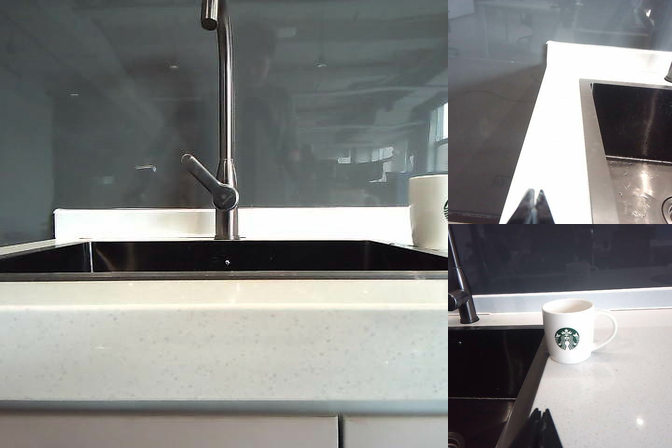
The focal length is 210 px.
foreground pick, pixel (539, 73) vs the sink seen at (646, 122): the sink seen at (646, 122)
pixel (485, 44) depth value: 587 millimetres
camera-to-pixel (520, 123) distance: 705 millimetres
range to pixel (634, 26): 567 millimetres
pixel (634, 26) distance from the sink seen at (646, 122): 256 millimetres
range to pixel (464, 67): 617 millimetres
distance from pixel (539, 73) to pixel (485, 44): 168 millimetres
